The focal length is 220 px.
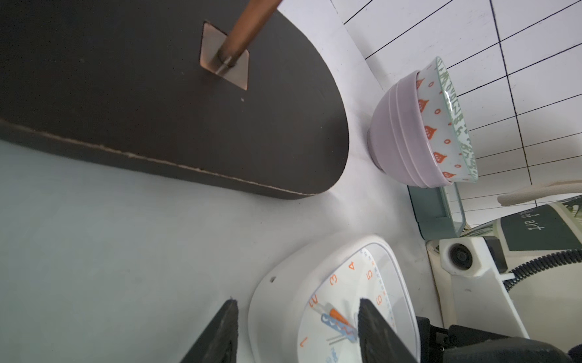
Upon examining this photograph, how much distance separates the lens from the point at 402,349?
0.067m

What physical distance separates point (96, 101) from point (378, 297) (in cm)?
15.6

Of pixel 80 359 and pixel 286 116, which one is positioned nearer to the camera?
pixel 80 359

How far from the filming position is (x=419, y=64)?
1.055 ft

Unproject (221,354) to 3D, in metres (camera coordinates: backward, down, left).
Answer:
(-0.076, 0.056, 0.024)

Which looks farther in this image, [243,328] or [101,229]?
[243,328]

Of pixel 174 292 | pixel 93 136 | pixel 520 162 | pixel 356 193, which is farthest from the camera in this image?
pixel 520 162

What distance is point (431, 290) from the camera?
0.301 m

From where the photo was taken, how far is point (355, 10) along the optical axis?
0.953ft

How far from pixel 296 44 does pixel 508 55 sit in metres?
0.313

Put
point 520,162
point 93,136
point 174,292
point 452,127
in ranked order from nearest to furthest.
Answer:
point 93,136, point 174,292, point 452,127, point 520,162

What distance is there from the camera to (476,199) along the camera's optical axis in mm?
506

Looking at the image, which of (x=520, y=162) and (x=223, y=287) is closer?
(x=223, y=287)

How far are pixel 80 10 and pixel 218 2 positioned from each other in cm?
6.0

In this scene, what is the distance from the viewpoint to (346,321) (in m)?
0.112

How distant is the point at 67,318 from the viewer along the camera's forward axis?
0.232 ft

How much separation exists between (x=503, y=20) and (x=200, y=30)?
35.4 cm

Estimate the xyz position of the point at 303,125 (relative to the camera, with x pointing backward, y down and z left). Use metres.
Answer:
(-0.144, -0.034, -0.009)

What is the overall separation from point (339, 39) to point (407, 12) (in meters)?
0.105

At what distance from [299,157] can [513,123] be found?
0.419 m

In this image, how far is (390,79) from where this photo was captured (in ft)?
1.140

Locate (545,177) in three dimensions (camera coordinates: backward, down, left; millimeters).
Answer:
(-410, -8, -479)

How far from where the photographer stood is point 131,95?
79 millimetres
